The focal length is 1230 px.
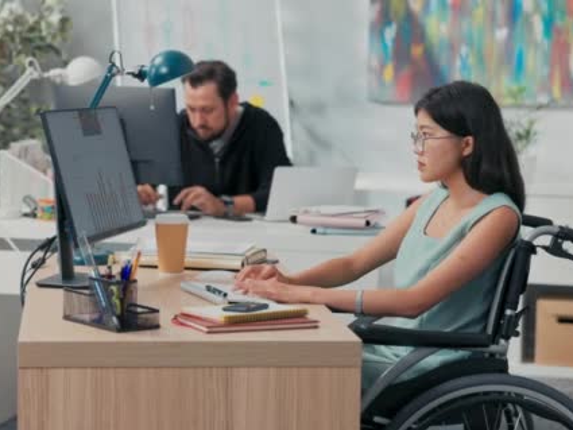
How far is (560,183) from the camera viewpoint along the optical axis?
16.4ft

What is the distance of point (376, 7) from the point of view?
5.18 meters

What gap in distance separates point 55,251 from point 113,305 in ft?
3.52

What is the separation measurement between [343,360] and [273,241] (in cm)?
141

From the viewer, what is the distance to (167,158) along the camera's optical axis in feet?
11.5

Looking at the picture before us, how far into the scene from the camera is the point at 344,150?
5.28 metres

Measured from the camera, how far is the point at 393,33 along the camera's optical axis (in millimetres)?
5190

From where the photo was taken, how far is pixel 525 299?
16.2ft

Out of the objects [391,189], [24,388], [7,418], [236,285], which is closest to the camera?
[24,388]

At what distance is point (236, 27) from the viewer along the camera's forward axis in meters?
5.16

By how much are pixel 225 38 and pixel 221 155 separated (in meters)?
0.96

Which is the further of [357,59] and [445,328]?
[357,59]

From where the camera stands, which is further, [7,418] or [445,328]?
[7,418]

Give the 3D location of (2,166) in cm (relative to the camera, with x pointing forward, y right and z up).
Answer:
(366, -85, 15)

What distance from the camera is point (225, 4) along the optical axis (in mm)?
5175

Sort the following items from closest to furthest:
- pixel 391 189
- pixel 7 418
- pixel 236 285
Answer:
1. pixel 236 285
2. pixel 7 418
3. pixel 391 189

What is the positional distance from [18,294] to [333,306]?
1.43 m

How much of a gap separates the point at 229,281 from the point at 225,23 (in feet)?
8.89

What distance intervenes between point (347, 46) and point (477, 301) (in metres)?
2.92

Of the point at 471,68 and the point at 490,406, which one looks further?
the point at 471,68

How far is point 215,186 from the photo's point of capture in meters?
4.38

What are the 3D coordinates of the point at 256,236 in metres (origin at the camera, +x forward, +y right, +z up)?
(3.44, -0.08, -0.06)

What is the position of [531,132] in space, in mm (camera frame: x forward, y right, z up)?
(4981, 988, 331)
